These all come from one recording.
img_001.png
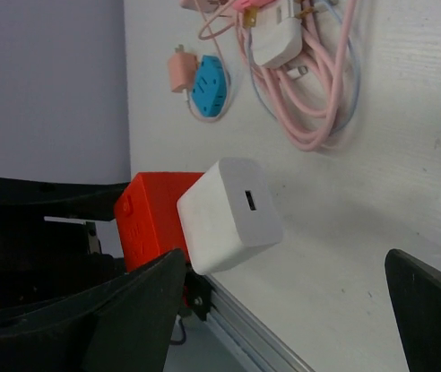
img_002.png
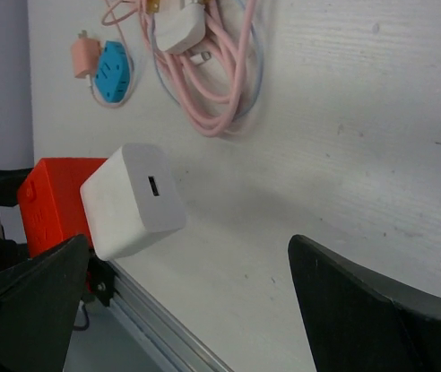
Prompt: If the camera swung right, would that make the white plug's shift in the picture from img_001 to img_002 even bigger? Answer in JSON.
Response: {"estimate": "yes"}

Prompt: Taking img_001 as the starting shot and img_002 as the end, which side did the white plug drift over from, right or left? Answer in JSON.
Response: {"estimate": "right"}

